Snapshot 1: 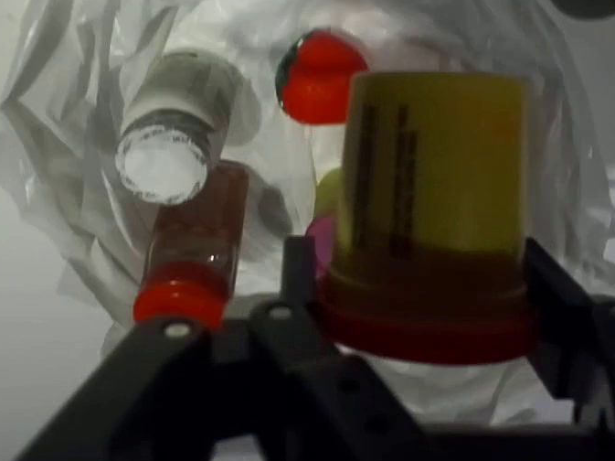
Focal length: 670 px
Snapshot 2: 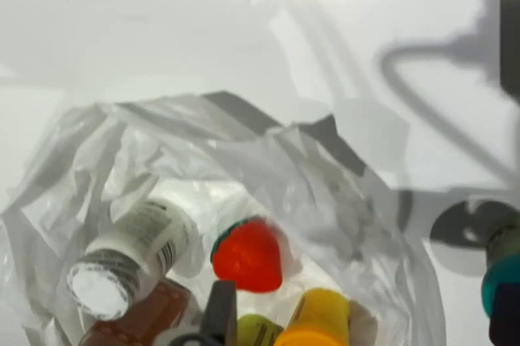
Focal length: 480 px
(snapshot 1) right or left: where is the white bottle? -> left
